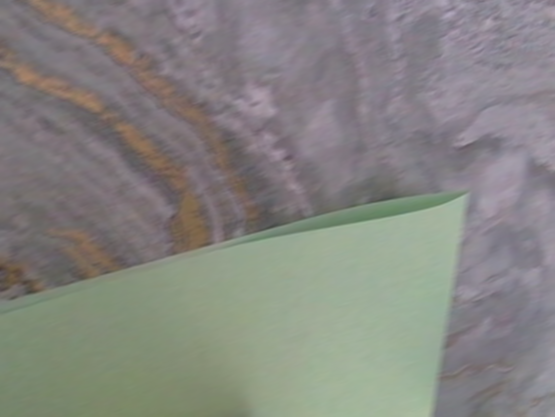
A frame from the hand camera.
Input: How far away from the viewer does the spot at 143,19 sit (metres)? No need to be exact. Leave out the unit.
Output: 0.06
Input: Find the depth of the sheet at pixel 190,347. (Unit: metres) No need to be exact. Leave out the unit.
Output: 0.08
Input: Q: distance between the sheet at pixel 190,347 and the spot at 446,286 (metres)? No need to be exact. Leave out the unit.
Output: 0.07
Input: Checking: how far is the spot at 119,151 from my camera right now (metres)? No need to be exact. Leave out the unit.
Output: 0.07
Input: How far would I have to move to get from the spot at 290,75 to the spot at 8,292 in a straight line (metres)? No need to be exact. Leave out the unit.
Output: 0.05
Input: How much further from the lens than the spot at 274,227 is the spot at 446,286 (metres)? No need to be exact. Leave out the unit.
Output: 0.04
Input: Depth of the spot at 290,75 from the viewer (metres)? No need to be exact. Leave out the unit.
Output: 0.08
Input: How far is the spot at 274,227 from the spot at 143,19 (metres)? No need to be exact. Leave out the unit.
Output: 0.04
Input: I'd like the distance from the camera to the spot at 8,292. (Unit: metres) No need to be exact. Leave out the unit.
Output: 0.06
